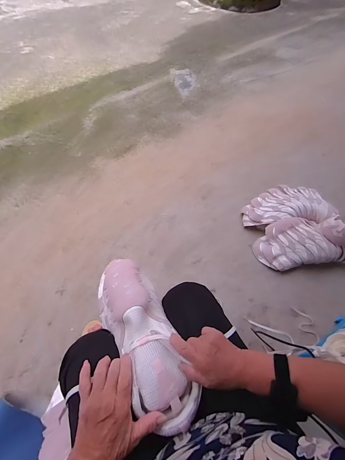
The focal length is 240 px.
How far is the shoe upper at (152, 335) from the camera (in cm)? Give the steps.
Edges: (109, 263), (185, 432)
Physical size ≈ 35.3 cm
Apparent size = sqrt((185 - 109)^2 + (432 - 263)^2) = 185 px
Depth = focal length * physical size / apparent size = 240 * 35.3 / 185 = 45.8 cm
